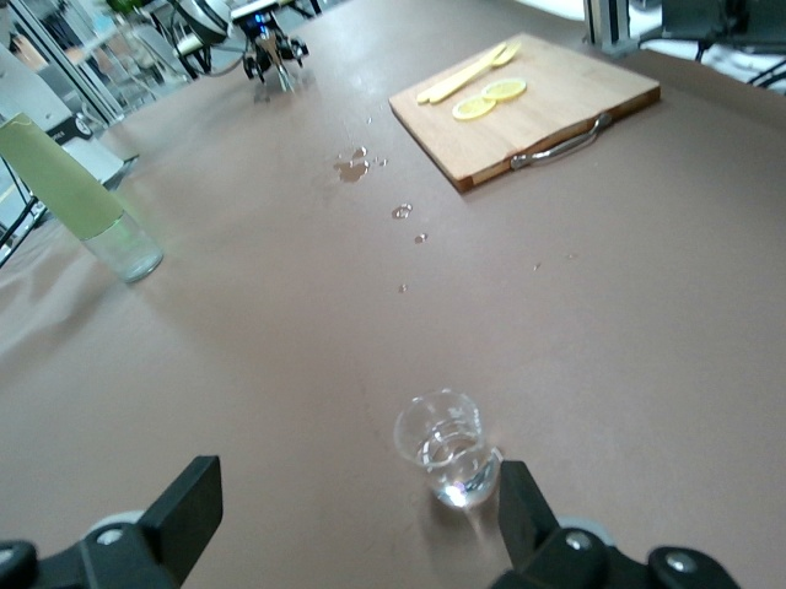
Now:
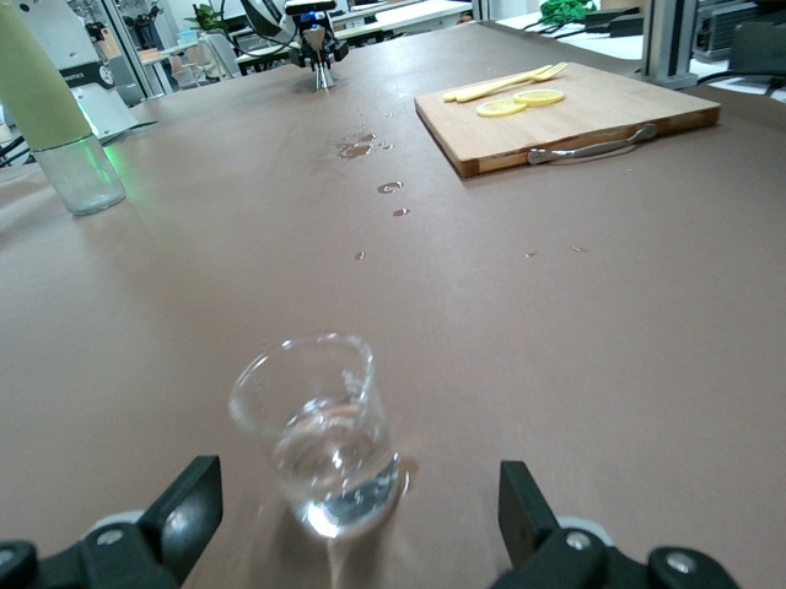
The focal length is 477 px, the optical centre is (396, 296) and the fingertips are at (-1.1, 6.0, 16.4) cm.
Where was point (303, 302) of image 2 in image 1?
[376, 340]
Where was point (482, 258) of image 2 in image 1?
[499, 276]
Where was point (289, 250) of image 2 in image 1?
[342, 292]
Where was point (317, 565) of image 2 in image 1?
[463, 523]
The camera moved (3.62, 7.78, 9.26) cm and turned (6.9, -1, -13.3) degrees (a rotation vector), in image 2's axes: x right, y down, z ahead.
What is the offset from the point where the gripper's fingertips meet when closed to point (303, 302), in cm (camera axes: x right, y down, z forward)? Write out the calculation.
Same point in image 1: (376, 340)
Lens distortion: small
Corrected for the turn = (376, 340) rotated by (-6.9, 1, 13.3) degrees = (368, 393)
Parallax in y = 393 - 302 = 91 px
Pixels from centre = 393 - 296 = 97 px
Depth = (focal length · move down - pixels from centre · move ahead) / parallax = (477 · 7.78 - 97 · 9.26) / 91 = (3711.06 - 898.22) / 91 = 2812.84 / 91 = 30.9 cm
Right of the camera = (x - centre x) · depth / focal length = (303 - 396) · 30.9 / 477 = -6.0 cm
Down from the camera = (y - centre y) · depth / focal length = (302 - 296) · 30.9 / 477 = 0.4 cm
Offset = (right, down, depth) - fingertips = (-6.0, 0.4, 30.9) - (-1.1, 6.0, 16.4) = (-4.9, -5.6, 14.5) cm
Between the fingers? no
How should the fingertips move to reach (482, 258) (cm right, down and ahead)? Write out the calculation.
Same point in image 1: (499, 276)
Lens distortion: small
Corrected for the turn = (499, 276) rotated by (-6.9, 1, 13.3) degrees = (503, 359)
Parallax in y = 359 - 258 = 101 px
Pixels from centre = 359 - 296 = 63 px
Depth = (focal length · move down - pixels from centre · move ahead) / parallax = (477 · 7.78 - 63 · 9.26) / 101 = (3711.06 - 583.38) / 101 = 3127.68 / 101 = 31.0 cm
Right of the camera = (x - centre x) · depth / focal length = (482 - 396) · 31.0 / 477 = 5.6 cm
Down from the camera = (y - centre y) · depth / focal length = (258 - 296) · 31.0 / 477 = -2.5 cm
Offset = (right, down, depth) - fingertips = (5.6, -2.5, 31.0) - (-1.1, 6.0, 16.4) = (6.7, -8.5, 14.6) cm
Between the fingers? no
